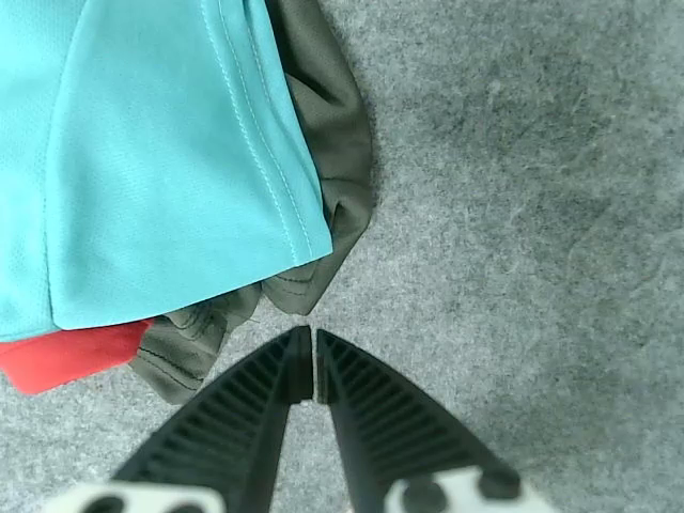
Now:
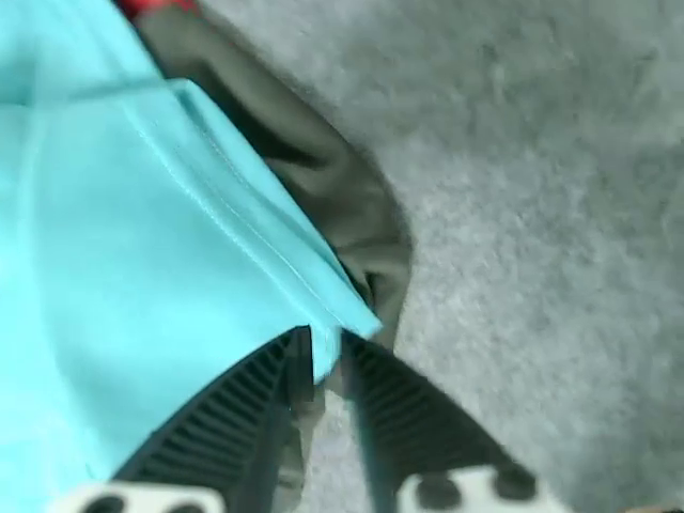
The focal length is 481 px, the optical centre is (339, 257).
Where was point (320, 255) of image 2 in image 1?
[307, 173]
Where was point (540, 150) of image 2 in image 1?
[503, 165]
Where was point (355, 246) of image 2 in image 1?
[337, 179]
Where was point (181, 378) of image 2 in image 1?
[159, 220]
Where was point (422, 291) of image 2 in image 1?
[371, 245]
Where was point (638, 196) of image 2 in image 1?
[560, 229]
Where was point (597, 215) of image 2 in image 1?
[526, 233]
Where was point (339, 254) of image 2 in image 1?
[322, 183]
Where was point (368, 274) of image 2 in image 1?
[338, 205]
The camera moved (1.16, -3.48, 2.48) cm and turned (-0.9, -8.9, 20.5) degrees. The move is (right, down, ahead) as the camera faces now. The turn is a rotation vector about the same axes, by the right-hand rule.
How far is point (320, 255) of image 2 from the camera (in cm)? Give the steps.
Match in image 1: (307, 173)
Lens distortion: small
Without the rotation = (307, 173) rotated by (0.9, 8.9, -20.5) degrees = (351, 169)
Shift in y = 169 − 255 = -86 px
Pixels from centre = 169 − 257 = -88 px
Depth = (focal length × move down − pixels from centre × move ahead) ÷ shift = (481 × (-3.48) − (-88) × 2.48) ÷ (-86) = (-1673.88 − (-218.24)) ÷ (-86) = -1455.64 ÷ (-86) = 16.9 cm
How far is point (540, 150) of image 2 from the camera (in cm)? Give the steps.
Match in image 1: (503, 165)
Lens distortion: small
Without the rotation = (503, 165) rotated by (0.9, 8.9, -20.5) degrees = (543, 82)
Shift in y = 82 − 150 = -68 px
Pixels from centre = 82 − 257 = -175 px
Depth = (focal length × move down − pixels from centre × move ahead) ÷ shift = (481 × (-3.48) − (-175) × 2.48) ÷ (-68) = (-1673.88 − (-434)) ÷ (-68) = -1239.88 ÷ (-68) = 18.2 cm
